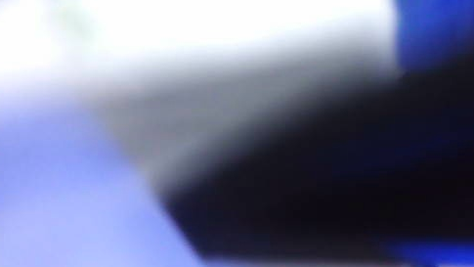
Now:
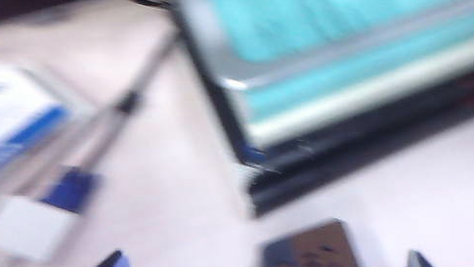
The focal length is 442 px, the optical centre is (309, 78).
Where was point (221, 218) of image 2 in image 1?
out of view
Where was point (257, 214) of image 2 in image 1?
out of view
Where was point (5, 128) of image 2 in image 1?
out of view
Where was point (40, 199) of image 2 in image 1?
out of view
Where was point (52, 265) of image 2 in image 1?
out of view
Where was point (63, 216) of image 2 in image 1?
out of view
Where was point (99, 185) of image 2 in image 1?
out of view
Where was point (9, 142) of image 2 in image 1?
out of view
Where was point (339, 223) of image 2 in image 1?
out of view
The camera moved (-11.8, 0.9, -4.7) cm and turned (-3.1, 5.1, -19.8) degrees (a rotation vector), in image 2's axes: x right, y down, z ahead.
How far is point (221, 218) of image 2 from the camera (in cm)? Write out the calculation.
Match in image 1: out of view, so can't triangulate
Estimated depth ≈ 37.5 cm
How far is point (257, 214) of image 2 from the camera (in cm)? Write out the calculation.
Match in image 1: out of view, so can't triangulate
Estimated depth ≈ 37.1 cm
